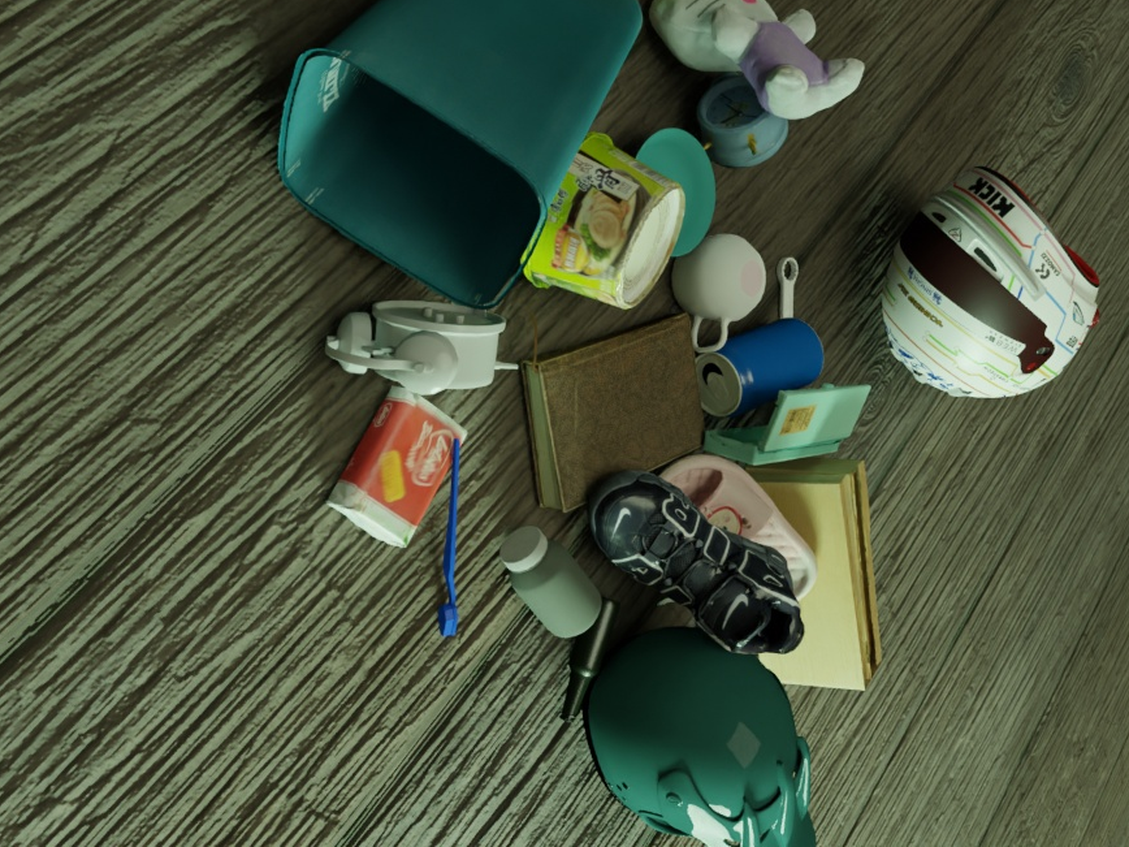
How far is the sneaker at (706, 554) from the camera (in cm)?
111.8
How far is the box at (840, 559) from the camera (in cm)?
132.0
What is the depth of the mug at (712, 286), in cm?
121.4
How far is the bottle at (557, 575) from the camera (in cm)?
109.7
